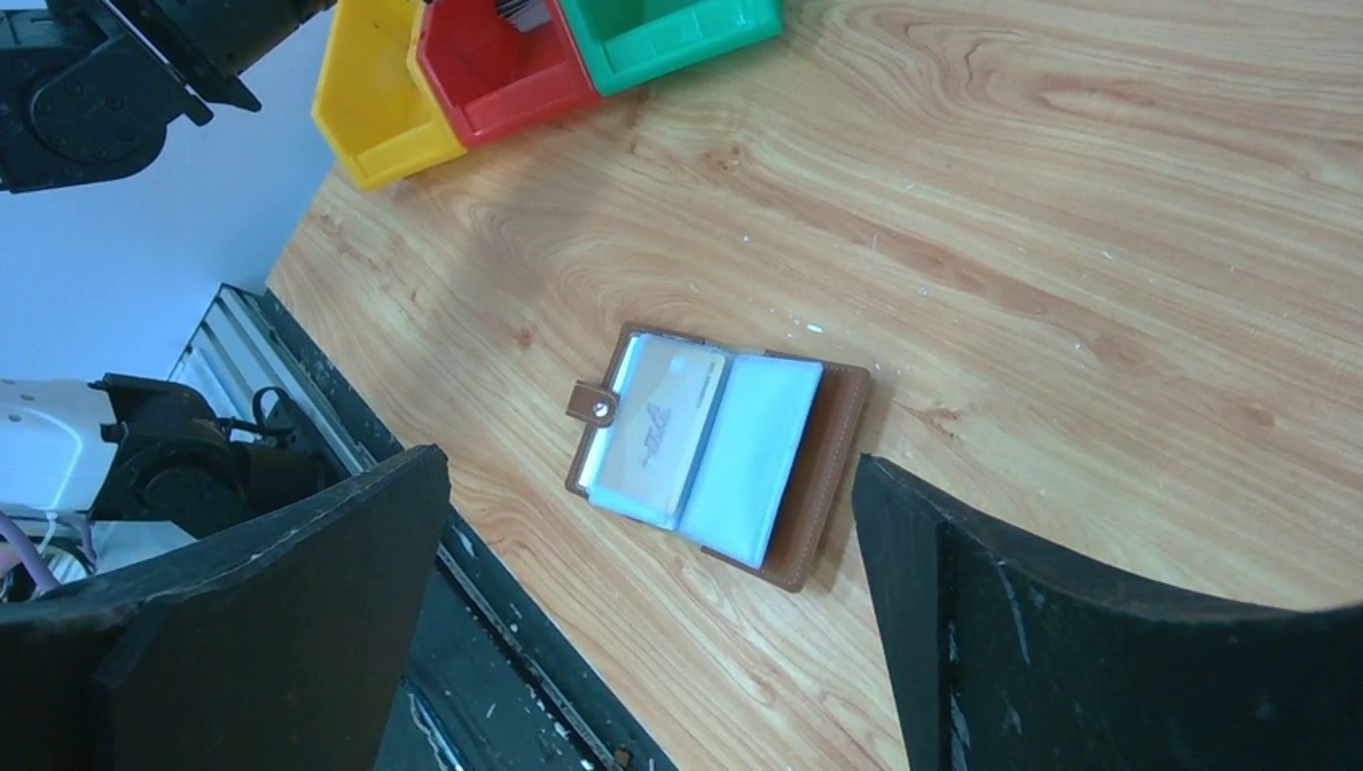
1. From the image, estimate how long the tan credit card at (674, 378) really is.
8.8 cm
